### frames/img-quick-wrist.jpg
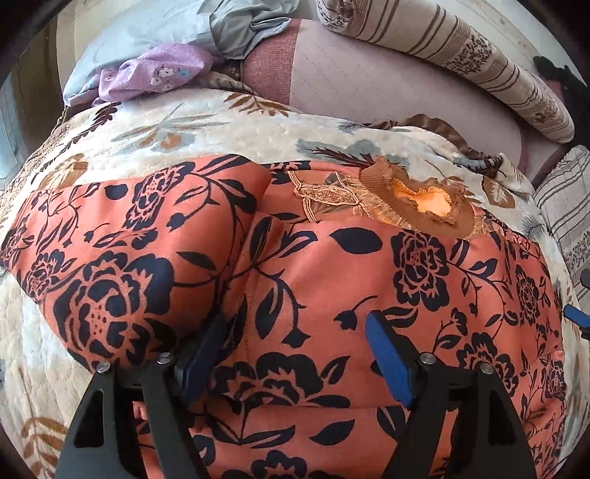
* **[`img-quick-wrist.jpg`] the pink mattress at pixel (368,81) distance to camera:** 30.2 cm
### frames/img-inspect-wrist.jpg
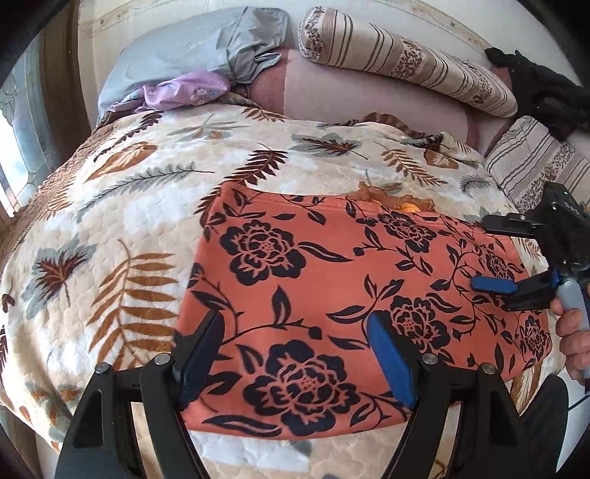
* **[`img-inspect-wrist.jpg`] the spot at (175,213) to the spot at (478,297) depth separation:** 6.4 cm
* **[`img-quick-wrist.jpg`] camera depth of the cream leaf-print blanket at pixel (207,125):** 25.6 cm
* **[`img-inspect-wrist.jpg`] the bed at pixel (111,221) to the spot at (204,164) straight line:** 17.4 cm
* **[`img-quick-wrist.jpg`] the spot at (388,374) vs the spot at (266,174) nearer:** the spot at (388,374)
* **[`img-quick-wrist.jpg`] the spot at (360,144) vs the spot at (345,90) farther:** the spot at (345,90)
